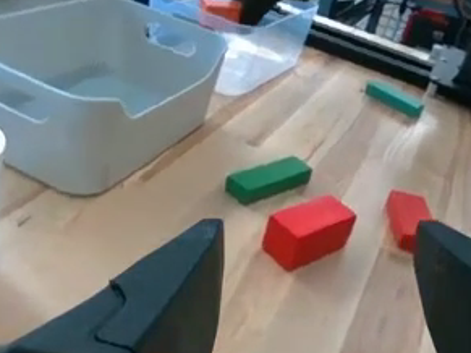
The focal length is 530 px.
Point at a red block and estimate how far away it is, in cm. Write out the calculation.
Location: (311, 225)
Edge pixels: (264, 249), (353, 213)
Span in pixels = sqrt((353 - 264)^2 + (249 - 213)^2) = 96 px
Actual span ≈ 6.8 cm
Depth = focal length * actual span / span in pixels = 530 * 6.8 / 96 = 37.5 cm
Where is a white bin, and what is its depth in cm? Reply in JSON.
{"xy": [38, 59], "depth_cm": 43.9}
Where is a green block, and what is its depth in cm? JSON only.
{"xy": [274, 177], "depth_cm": 42.2}
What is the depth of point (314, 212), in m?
0.365
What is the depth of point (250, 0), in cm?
54.0
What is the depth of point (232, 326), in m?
0.295
